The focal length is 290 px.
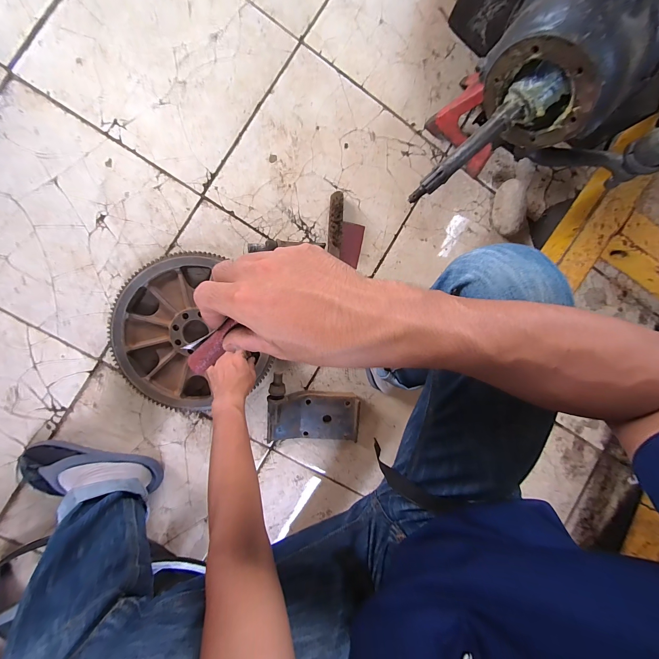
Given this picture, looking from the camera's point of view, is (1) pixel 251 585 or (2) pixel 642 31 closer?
(1) pixel 251 585

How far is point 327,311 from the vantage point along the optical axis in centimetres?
16.2

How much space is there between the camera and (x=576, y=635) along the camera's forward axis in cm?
17.1

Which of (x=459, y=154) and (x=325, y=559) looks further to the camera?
(x=459, y=154)

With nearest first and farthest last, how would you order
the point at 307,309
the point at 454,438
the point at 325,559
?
the point at 307,309, the point at 454,438, the point at 325,559

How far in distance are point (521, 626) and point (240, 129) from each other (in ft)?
2.697

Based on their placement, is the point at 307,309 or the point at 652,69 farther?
the point at 652,69

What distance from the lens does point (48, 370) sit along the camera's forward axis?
1.910ft

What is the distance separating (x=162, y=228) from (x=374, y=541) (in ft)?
2.242

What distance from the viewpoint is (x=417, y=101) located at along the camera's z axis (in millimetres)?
672

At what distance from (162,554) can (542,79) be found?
41.95 inches

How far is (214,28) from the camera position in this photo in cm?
59.7

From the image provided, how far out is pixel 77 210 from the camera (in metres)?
0.577

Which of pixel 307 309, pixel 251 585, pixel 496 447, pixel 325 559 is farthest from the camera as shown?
pixel 325 559

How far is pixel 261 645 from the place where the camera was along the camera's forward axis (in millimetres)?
229

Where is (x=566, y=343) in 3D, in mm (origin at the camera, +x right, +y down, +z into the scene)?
(149, 9, 180)

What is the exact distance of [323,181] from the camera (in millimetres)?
647

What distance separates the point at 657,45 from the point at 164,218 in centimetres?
77.2

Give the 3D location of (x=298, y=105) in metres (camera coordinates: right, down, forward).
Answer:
(-0.068, -0.489, 0.628)

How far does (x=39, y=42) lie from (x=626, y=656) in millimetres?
1081

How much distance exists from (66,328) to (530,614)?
0.798 m

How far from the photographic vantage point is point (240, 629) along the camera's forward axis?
0.234 meters

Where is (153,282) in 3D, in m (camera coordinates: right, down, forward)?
(-0.343, -0.092, 0.560)
